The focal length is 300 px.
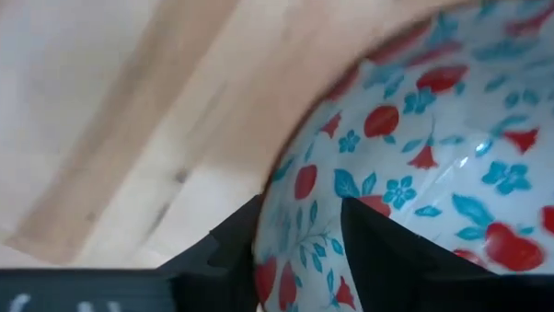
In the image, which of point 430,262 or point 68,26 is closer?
point 430,262

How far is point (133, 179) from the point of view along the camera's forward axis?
12.0 centimetres

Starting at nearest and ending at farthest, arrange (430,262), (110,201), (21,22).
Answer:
(430,262)
(21,22)
(110,201)

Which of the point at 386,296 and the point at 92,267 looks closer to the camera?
the point at 386,296

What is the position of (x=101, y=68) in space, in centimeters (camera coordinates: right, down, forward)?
(-6.1, -3.1, 10.5)

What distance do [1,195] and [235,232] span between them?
0.104m

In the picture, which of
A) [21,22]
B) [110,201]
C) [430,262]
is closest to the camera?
[430,262]

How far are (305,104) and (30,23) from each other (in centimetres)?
9.6

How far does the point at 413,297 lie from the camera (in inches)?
2.37

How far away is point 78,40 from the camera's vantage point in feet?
0.332

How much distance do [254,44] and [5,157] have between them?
0.101 m

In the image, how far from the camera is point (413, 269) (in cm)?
6.0

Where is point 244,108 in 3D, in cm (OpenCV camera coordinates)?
(-1.3, -1.9, 11.6)

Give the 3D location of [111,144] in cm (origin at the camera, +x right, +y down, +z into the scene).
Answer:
(-6.3, -0.5, 11.4)

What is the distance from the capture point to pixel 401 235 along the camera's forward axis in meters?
0.074

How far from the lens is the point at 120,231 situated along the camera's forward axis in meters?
0.127

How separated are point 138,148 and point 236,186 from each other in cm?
4.1

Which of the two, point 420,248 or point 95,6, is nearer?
point 420,248

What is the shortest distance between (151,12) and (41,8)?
3.4cm

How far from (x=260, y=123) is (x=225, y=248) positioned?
6.3 centimetres

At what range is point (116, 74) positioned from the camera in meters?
0.106

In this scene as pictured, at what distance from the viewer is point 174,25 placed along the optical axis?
10.3cm

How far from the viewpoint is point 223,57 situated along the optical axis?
0.109 m
